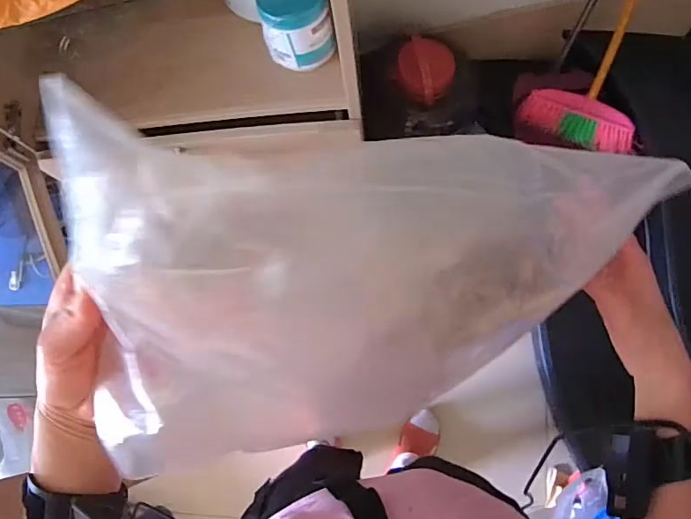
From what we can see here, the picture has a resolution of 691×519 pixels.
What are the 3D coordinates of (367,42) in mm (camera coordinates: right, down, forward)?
(57, -502, 1189)

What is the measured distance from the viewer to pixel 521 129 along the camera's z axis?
4.533ft

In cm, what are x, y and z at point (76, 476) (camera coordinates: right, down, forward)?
(-17.1, 14.3, 29.9)

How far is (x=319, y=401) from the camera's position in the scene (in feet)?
1.23

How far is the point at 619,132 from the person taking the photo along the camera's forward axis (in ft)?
4.57

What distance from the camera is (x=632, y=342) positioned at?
0.39m

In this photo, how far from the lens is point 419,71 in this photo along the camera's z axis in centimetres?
115.1

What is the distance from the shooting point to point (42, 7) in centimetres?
46.3

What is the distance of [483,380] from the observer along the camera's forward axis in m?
1.51

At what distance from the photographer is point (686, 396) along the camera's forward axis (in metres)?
0.36

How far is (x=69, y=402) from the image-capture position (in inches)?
11.49

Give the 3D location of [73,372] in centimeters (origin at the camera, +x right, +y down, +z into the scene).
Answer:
(-15.0, 6.5, 27.1)
